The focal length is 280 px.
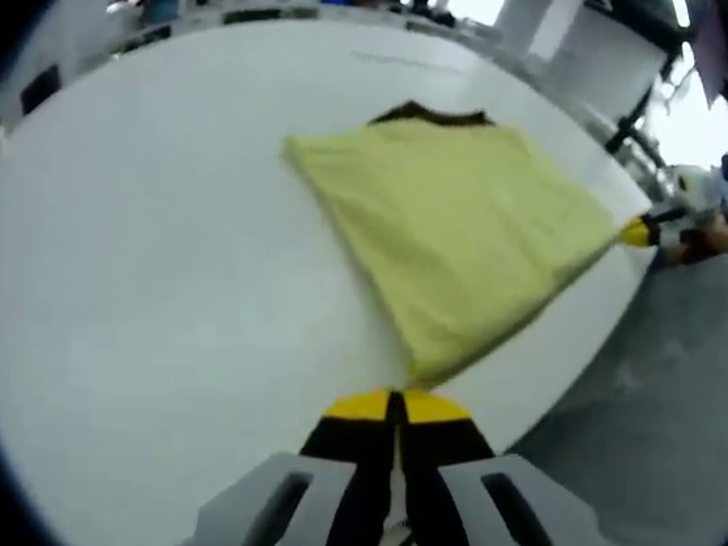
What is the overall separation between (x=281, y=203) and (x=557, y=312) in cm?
21.3

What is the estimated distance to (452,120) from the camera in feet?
0.907

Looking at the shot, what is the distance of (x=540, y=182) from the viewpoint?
263mm

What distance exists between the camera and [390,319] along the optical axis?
146mm

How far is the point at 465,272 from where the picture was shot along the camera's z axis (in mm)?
167

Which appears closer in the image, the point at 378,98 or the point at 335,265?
the point at 335,265

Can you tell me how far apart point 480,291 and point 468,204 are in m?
0.082

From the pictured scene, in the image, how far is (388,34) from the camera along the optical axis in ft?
2.210

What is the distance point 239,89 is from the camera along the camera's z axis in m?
0.271

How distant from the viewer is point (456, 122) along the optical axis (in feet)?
0.915

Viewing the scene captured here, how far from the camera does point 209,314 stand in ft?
0.424

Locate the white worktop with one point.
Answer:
(135, 269)

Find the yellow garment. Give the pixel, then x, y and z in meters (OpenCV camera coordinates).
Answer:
[454, 235], at (0.061, -0.025, 0.181)

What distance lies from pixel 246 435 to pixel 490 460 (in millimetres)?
101

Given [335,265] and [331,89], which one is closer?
[335,265]

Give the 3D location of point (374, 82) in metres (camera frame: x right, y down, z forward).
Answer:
(0.008, -0.276, 0.337)

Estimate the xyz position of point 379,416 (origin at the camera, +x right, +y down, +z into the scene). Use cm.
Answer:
(0.4, 4.9, 8.7)

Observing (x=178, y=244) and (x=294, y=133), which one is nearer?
(x=178, y=244)

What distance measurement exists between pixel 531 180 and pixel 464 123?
0.344 ft
